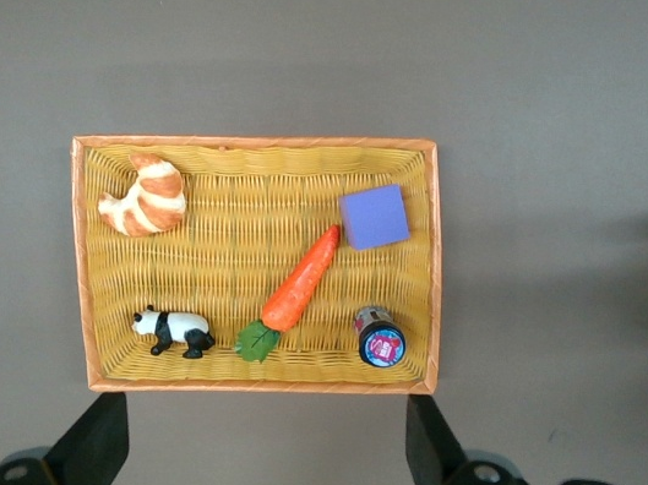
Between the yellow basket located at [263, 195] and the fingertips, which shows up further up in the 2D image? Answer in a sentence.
The yellow basket located at [263, 195] is further up in the 2D image.
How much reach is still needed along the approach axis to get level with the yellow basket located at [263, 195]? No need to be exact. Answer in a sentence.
The approach depth from the fingertips to the yellow basket located at [263, 195] is about 42 cm.
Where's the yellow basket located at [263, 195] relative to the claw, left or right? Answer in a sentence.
For alignment with the yellow basket located at [263, 195], the direction of travel is left.
